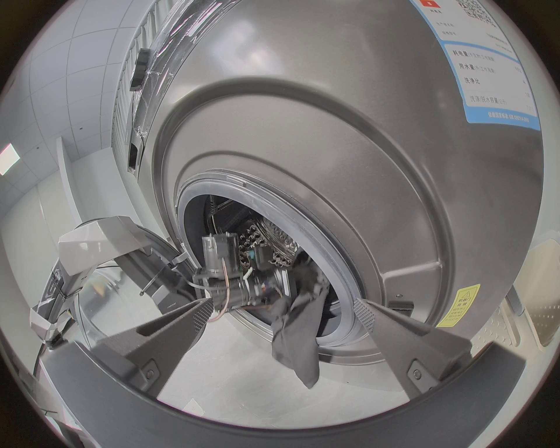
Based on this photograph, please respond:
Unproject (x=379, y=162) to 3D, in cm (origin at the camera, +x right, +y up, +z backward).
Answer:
(4.7, 2.9, -6.1)

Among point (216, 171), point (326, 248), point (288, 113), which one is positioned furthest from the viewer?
point (216, 171)

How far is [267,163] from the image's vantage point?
99 mm

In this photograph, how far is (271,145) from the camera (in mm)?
89

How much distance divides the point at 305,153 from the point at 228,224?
1.432ft

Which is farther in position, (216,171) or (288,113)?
(216,171)

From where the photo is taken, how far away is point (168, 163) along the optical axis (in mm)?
168

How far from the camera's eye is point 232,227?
0.51 meters

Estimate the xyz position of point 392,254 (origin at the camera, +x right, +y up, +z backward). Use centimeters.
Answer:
(7.2, -2.0, -8.3)

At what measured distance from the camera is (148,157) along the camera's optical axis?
17.8 centimetres

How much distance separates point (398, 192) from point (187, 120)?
170 millimetres

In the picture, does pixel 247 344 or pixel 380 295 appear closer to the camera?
pixel 380 295

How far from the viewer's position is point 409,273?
81mm

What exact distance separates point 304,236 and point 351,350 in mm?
222

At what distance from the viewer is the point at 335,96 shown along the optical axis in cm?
5.4

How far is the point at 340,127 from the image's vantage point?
0.204 ft

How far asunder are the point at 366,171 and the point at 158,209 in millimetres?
361
